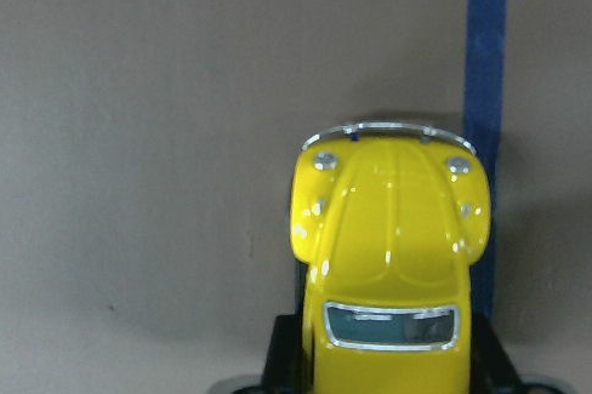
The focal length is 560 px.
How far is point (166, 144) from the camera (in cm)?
15.7
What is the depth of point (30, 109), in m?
0.155
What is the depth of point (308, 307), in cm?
13.1
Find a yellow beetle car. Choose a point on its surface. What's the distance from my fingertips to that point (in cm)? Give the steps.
Where the fingertips would meet: pixel (379, 348), depth ≈ 16.0 cm
Yellow beetle car: pixel (390, 216), depth ≈ 12.7 cm
Ahead = object depth - fingertip depth = 12.7 - 16.0 = -3.3 cm
Right of the fingertips ≈ 0.0 cm
Down from the fingertips ≈ -4.2 cm
Total distance = √(ahead² + right² + down²) = √((-3.3)² + 0.0² + (-4.2)²) = 5.3 cm
